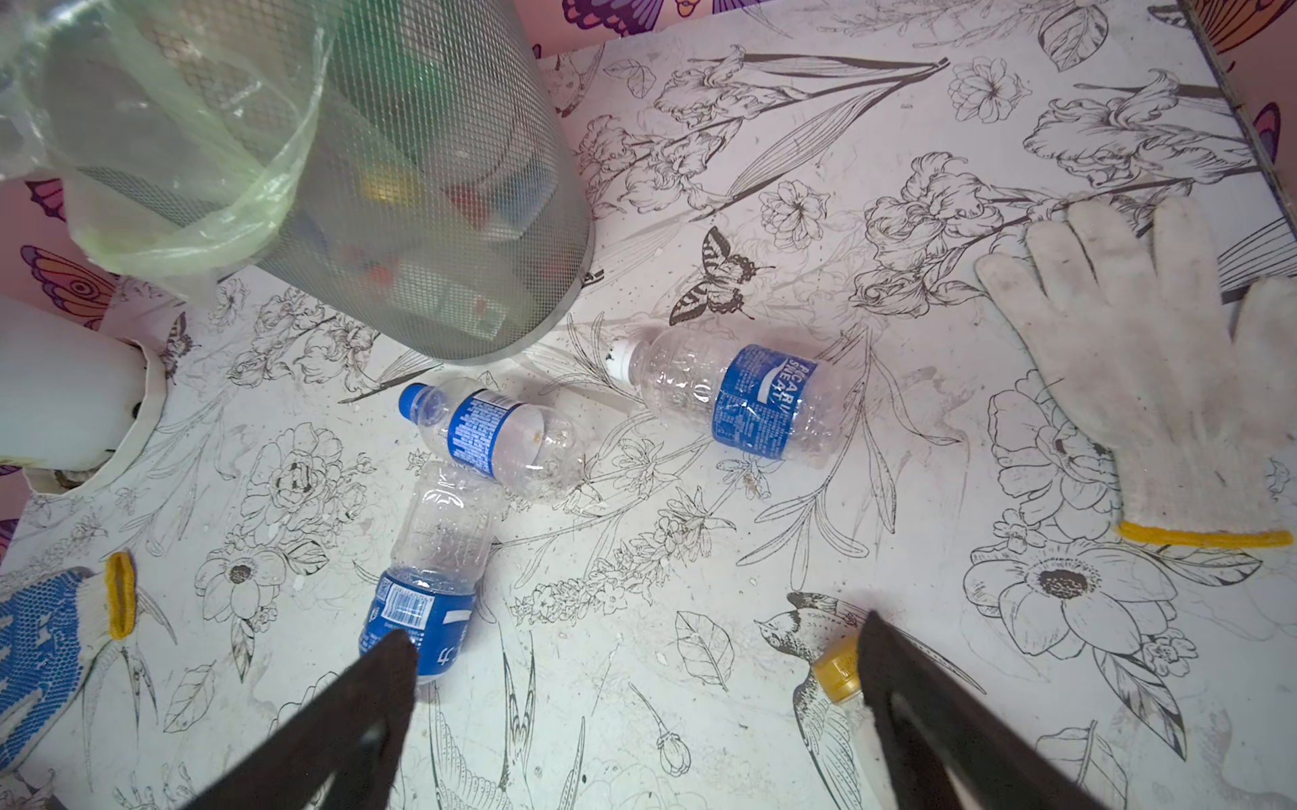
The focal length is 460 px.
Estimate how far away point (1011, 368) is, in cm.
30.1
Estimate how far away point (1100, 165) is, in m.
0.33
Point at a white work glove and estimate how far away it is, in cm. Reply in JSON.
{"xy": [1168, 412], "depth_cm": 26.8}
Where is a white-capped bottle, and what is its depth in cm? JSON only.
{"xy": [763, 397], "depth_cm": 27.3}
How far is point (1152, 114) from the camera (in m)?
0.33
